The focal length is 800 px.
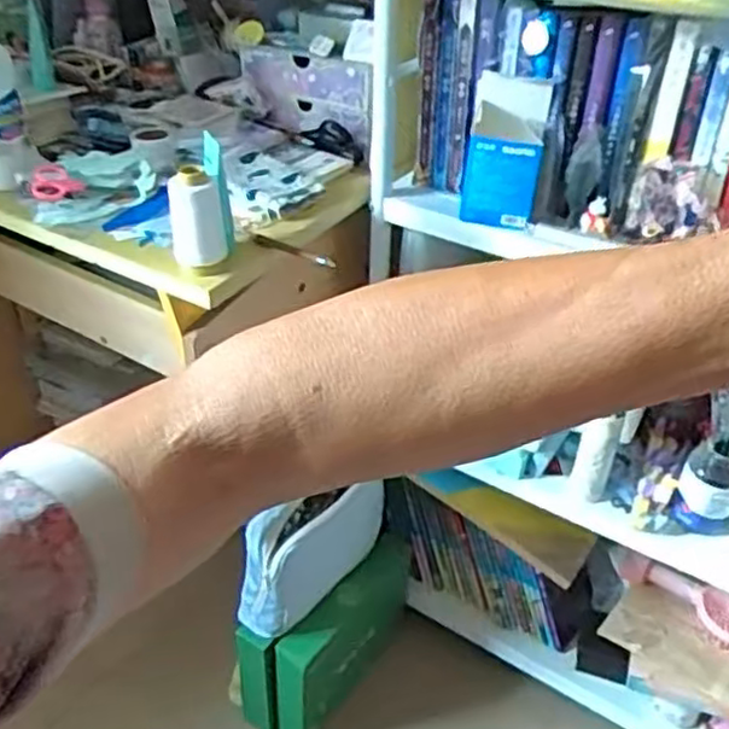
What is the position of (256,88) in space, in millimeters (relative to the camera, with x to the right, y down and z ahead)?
(-140, -356, 1030)

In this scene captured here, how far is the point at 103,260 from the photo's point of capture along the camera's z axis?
0.815 m

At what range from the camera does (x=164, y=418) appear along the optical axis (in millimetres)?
292

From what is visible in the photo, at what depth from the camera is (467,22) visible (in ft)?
2.777

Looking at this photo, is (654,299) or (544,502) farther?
(544,502)

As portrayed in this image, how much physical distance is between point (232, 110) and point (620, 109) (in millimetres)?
497

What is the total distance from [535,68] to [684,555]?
580 millimetres

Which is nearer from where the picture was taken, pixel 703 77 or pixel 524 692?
pixel 703 77

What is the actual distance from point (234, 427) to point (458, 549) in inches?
38.41

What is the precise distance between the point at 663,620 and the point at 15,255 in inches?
39.40

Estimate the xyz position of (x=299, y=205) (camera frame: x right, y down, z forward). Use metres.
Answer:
(-0.072, -0.177, 0.889)

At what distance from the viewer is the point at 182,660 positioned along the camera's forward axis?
1.243m

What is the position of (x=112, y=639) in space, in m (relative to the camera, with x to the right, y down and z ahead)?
(-0.393, 0.429, 1.230)

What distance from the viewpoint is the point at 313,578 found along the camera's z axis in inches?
40.72

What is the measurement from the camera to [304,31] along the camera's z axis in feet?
3.334

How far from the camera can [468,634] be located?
125.0 cm

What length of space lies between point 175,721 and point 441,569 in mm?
476

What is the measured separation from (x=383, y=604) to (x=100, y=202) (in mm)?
722

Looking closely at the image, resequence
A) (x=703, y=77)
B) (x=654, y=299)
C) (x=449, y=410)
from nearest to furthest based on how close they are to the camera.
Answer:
(x=654, y=299)
(x=449, y=410)
(x=703, y=77)

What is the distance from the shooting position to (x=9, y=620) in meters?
0.230

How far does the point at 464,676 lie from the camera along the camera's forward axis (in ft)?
4.037

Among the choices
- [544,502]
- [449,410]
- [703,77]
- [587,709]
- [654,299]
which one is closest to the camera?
[654,299]
